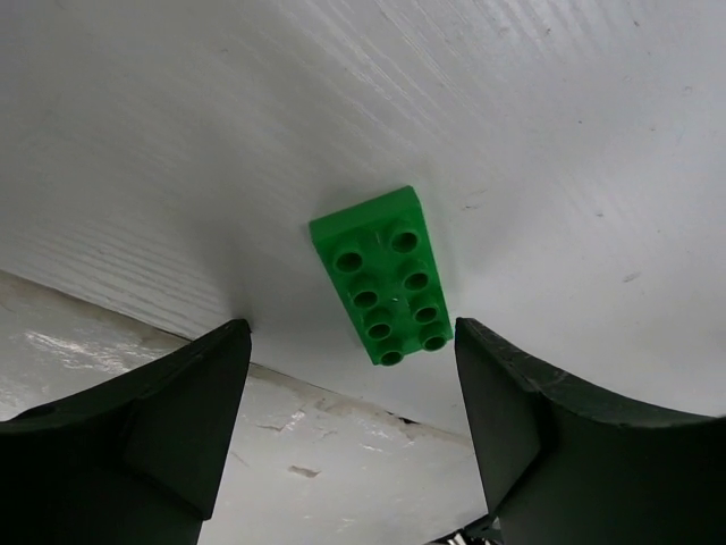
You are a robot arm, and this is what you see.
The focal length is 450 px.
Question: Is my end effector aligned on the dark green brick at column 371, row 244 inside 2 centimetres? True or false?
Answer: false

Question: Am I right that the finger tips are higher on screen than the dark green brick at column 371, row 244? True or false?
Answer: False.

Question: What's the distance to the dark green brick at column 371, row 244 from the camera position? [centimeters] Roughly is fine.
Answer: Somewhere near 13 centimetres.

